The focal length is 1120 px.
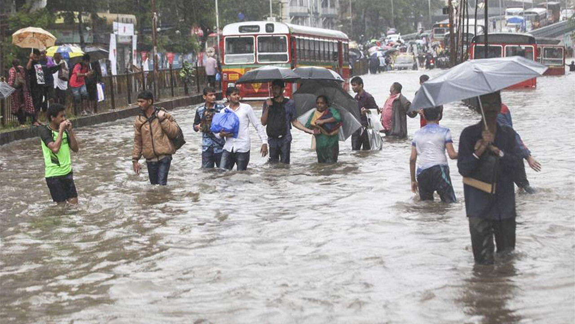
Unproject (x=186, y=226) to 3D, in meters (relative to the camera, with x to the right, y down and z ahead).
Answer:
(-1.04, 0.66, 11.52)

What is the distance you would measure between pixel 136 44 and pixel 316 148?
29.5m

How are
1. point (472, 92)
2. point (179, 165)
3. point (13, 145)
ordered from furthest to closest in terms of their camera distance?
point (13, 145)
point (179, 165)
point (472, 92)

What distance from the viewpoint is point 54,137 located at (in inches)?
475

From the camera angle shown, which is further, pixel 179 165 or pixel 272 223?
pixel 179 165

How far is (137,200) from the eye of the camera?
13.7 metres

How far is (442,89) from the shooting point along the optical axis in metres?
8.41

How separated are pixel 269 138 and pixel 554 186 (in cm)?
458

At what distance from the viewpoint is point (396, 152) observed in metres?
18.6

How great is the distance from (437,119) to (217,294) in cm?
391

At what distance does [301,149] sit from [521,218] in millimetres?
9241

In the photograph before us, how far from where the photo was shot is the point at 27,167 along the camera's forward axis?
18.0 m

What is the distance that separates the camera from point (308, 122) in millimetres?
16219

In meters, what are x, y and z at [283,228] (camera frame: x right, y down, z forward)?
(-0.04, 0.66, 11.16)

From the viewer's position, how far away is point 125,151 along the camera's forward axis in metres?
20.3

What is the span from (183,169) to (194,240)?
21.1ft

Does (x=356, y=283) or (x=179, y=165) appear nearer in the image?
(x=356, y=283)

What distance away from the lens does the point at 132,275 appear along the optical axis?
901 centimetres

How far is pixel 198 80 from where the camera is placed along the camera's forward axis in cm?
4131

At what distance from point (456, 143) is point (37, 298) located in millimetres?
12574

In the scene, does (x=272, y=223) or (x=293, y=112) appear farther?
(x=293, y=112)

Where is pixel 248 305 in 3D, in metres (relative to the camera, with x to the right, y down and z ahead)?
(-0.27, 1.00, 7.79)

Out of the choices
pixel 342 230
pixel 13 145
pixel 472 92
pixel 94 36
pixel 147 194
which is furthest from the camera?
pixel 94 36
